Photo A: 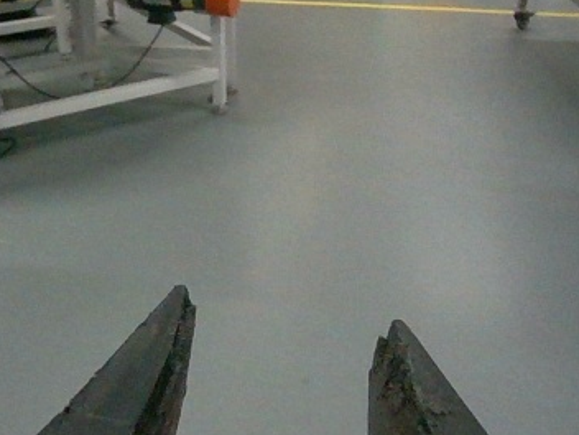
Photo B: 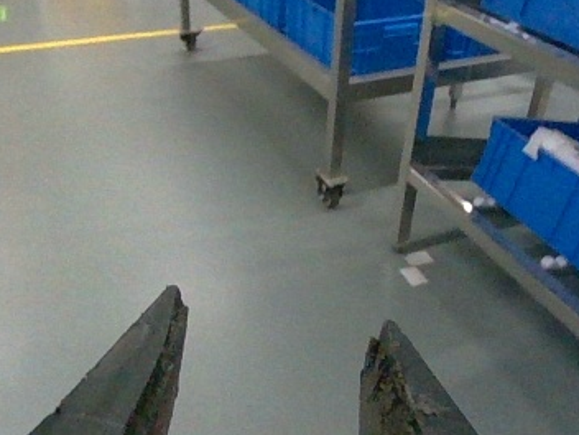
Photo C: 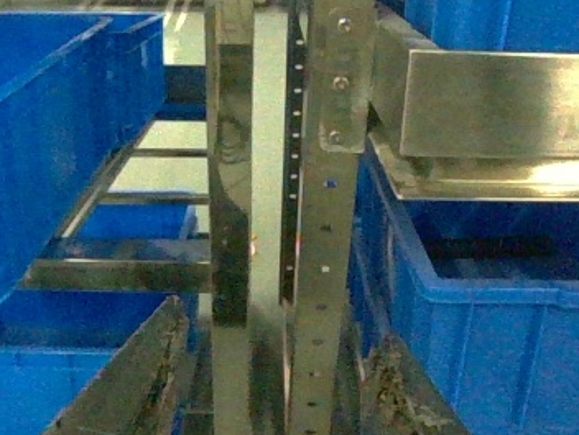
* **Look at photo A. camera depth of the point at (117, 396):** 73 mm
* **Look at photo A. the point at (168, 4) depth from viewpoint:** 2083 mm
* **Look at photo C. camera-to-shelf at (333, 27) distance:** 529 mm
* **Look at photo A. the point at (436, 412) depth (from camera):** 78 mm
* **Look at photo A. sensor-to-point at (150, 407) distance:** 77 mm
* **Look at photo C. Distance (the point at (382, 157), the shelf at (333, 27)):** 112 mm
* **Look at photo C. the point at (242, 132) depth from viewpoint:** 552 mm
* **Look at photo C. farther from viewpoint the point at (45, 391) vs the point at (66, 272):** the point at (45, 391)
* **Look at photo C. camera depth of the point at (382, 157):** 529 mm
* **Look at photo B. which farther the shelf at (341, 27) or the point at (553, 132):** the shelf at (341, 27)
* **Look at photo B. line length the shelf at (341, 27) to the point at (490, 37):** 470 mm
